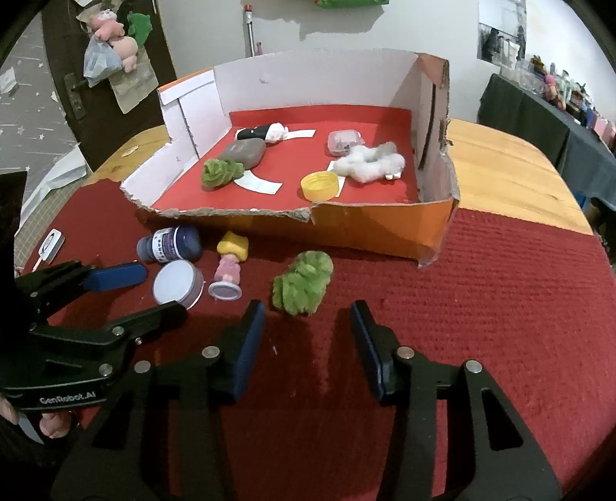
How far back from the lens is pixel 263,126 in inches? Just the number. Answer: 10.2
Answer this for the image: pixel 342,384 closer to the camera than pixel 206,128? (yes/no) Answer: Yes
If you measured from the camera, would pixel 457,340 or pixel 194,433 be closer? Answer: pixel 194,433
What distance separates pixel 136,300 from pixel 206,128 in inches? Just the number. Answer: 9.5
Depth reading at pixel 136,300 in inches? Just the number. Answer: 6.0
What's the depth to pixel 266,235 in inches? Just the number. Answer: 6.6
